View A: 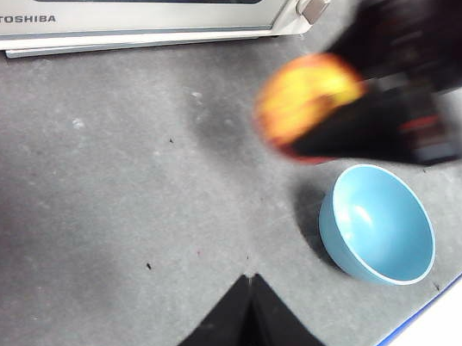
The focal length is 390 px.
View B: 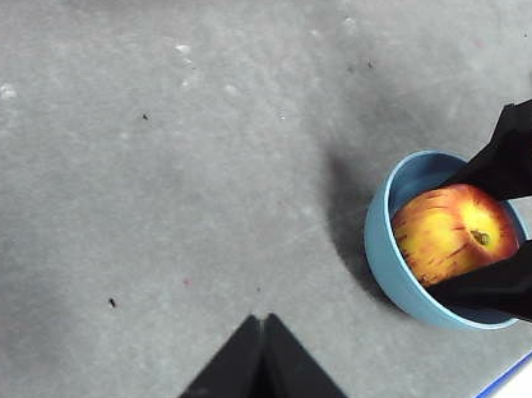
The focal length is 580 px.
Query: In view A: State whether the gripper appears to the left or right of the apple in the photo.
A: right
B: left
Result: B
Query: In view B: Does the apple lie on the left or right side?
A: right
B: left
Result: A
